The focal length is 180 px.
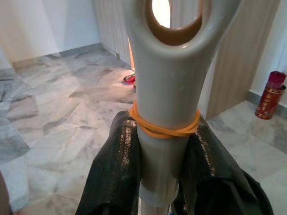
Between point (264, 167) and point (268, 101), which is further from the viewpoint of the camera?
point (268, 101)

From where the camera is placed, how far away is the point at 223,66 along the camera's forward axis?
100.7 cm

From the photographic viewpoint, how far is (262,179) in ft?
2.813

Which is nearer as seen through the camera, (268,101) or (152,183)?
(152,183)

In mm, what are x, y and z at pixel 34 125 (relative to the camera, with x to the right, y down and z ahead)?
(-762, 135, 1260)

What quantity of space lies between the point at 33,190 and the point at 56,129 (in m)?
0.409

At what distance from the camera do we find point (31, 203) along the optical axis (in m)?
0.851

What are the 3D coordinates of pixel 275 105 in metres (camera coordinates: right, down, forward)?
(0.807, -0.010, 1.114)

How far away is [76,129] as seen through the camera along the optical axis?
1206mm

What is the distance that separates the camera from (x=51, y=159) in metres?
1.029

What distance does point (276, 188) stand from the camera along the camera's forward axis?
0.828m

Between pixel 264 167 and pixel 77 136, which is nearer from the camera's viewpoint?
pixel 264 167

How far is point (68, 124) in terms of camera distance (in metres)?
1.256

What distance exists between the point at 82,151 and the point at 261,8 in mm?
1231

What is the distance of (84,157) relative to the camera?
3.368 ft

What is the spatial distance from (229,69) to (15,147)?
1363 millimetres

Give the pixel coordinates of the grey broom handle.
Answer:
[165,89]

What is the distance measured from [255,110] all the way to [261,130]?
17.1 cm
